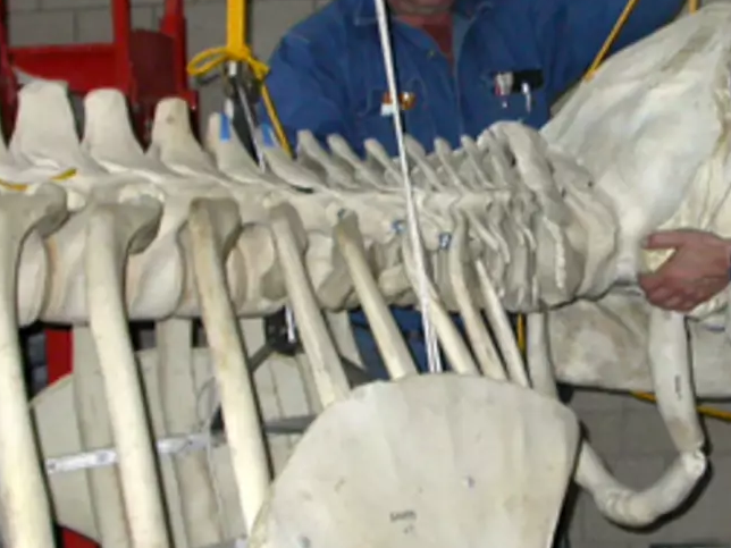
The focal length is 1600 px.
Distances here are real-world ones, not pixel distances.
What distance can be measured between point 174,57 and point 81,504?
2.03 meters

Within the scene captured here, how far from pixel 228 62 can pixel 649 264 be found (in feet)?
3.09

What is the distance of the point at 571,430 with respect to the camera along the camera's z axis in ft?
7.78

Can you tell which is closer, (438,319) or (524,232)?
(438,319)

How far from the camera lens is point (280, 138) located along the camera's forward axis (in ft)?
10.8

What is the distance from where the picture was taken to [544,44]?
426cm

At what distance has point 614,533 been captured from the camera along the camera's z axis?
5087 millimetres

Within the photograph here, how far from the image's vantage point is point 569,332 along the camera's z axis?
366 cm

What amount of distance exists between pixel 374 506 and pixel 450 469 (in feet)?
0.43

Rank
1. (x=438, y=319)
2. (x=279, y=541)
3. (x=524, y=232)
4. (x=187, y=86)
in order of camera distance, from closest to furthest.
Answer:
1. (x=279, y=541)
2. (x=438, y=319)
3. (x=524, y=232)
4. (x=187, y=86)

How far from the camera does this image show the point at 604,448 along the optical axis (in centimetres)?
510

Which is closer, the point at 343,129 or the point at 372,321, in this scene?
the point at 372,321

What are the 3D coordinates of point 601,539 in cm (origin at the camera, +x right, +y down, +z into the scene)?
(75, 85, 508)

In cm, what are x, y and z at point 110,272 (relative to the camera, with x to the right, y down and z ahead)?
(-33, 0, 213)

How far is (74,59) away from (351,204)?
6.66ft

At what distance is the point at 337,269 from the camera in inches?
105

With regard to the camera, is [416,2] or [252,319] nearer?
[252,319]

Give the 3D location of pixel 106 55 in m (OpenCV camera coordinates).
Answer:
(-0.70, -0.60, 4.48)

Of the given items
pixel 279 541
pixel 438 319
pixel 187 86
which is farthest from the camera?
pixel 187 86

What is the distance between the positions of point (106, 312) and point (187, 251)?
28 cm

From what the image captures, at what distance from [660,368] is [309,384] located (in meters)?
0.87

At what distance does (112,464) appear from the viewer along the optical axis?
2.43 m

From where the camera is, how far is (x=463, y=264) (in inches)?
110
